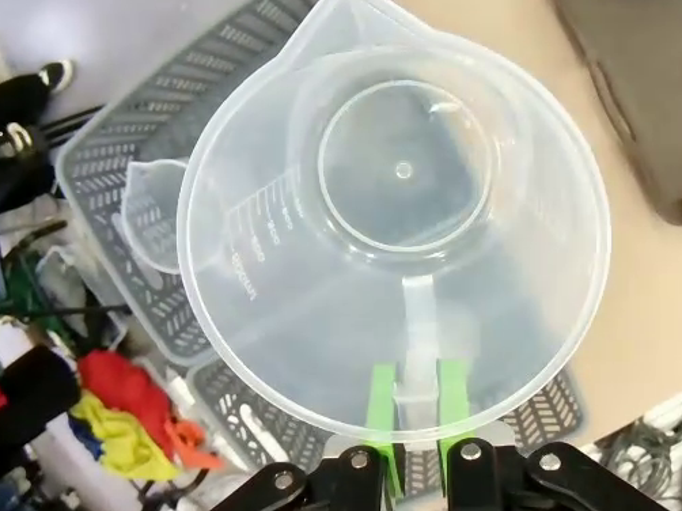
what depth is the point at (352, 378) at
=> 0.137 m.
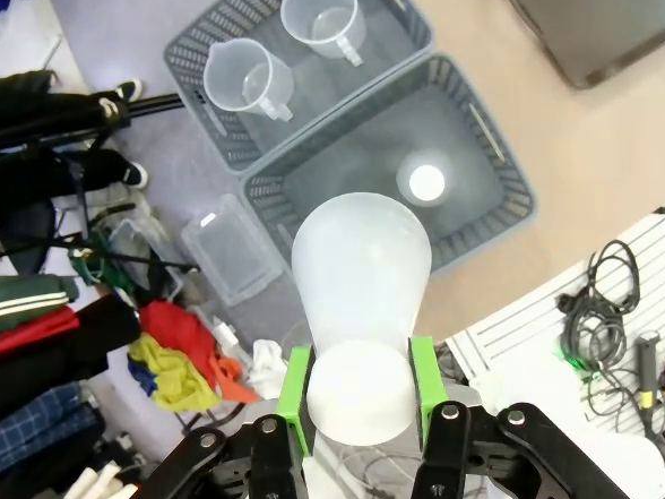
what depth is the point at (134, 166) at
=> 1.649 m.
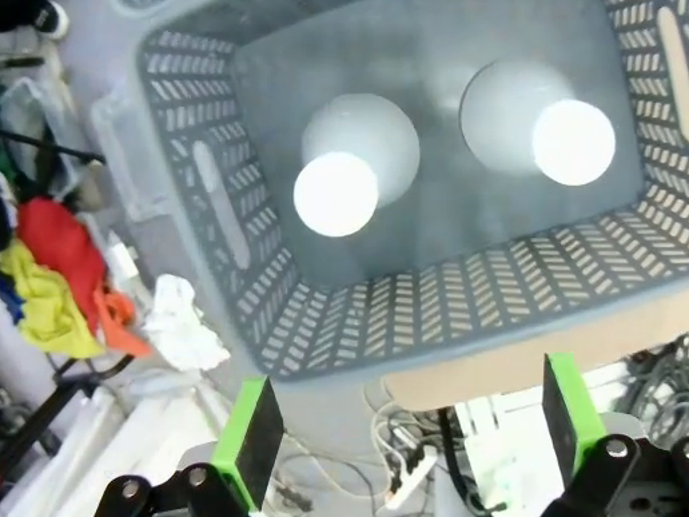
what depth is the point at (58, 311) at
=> 1.222 m.
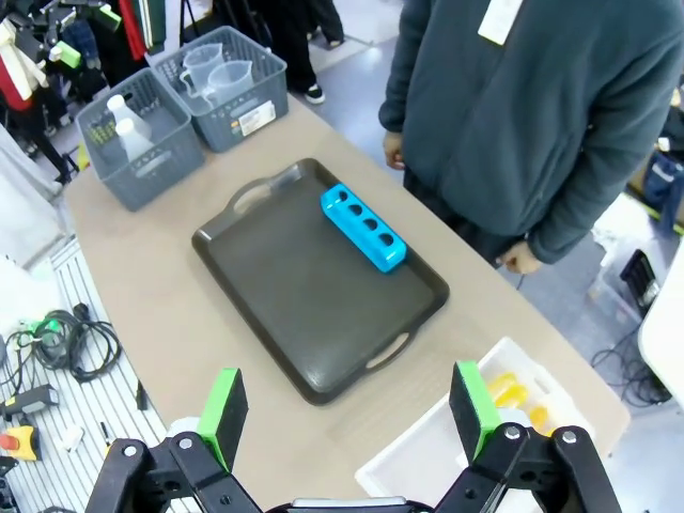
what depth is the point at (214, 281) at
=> 0.664 m.
